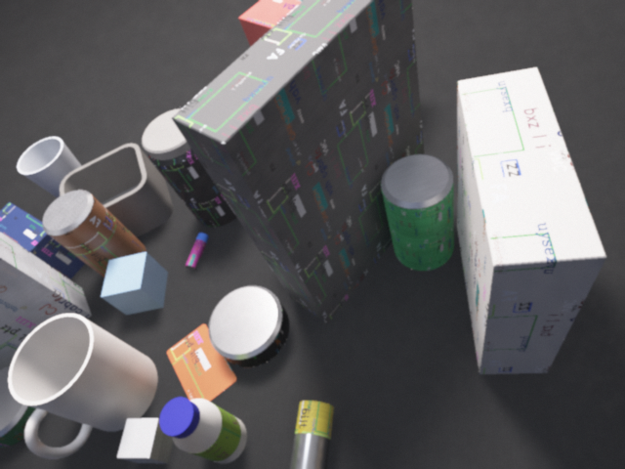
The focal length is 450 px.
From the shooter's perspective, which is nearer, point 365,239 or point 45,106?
point 365,239

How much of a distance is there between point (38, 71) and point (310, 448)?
41.69 inches

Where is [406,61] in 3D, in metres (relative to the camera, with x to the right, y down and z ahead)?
(0.081, -0.149, 0.384)

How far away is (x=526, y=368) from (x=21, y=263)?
534 mm

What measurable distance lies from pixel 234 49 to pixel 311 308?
59.6 cm

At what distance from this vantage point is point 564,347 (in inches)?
16.31

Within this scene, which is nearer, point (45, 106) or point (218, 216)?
point (218, 216)

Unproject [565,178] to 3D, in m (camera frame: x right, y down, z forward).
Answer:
(0.157, -0.035, 0.277)

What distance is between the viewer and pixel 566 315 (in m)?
0.305

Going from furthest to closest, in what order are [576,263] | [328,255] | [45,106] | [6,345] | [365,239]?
[45,106]
[6,345]
[365,239]
[328,255]
[576,263]

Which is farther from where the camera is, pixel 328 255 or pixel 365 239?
pixel 365 239

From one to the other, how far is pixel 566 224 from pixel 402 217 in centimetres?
17.1

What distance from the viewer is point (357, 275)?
493 millimetres

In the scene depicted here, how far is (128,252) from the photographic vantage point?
1.893ft

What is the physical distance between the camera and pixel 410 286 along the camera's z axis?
0.489 meters

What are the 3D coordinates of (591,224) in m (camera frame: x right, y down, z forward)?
(0.160, -0.006, 0.256)

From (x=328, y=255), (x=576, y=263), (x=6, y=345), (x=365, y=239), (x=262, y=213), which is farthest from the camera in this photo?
(x=6, y=345)

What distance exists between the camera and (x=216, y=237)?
60.2 centimetres

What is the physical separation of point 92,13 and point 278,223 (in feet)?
3.639

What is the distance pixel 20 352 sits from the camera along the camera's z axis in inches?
17.06

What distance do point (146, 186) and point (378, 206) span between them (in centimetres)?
32.3

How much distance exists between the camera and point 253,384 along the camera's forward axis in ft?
1.550

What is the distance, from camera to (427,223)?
418 mm
